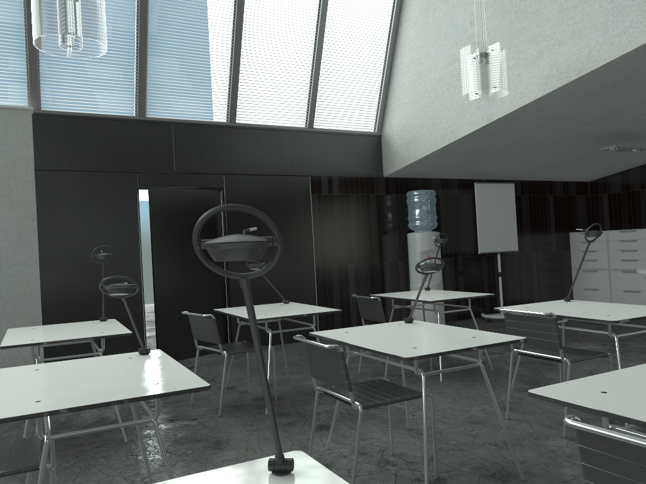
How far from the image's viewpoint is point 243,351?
156 inches

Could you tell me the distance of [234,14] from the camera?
6040 millimetres

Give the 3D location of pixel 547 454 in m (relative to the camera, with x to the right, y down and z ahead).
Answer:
(1.16, 1.10, 2.90)

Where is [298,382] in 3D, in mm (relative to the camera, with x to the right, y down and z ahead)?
(-208, 1172, 4671)

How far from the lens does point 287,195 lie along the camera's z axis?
662 centimetres

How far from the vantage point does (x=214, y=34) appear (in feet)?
19.7

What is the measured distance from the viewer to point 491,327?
23.2ft

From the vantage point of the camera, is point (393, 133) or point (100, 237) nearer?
point (100, 237)

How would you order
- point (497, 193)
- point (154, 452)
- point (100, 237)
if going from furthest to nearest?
point (497, 193)
point (100, 237)
point (154, 452)

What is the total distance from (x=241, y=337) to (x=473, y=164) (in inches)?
143

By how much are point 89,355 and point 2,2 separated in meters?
3.61

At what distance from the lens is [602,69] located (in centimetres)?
458

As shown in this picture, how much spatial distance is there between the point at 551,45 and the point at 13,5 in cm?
488

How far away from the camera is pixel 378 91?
712 centimetres

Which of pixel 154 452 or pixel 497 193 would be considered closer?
pixel 154 452

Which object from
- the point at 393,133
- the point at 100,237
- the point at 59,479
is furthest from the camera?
the point at 393,133

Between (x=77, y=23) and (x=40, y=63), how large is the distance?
2.93 metres

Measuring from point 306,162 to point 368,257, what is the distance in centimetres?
144

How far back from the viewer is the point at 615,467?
4.20 feet

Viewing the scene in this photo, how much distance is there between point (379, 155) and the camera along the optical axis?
7241 mm

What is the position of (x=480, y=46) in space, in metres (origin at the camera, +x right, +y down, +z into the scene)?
(1.19, -1.48, 4.24)

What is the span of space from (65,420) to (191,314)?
3.72 feet

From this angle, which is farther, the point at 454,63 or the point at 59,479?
the point at 454,63
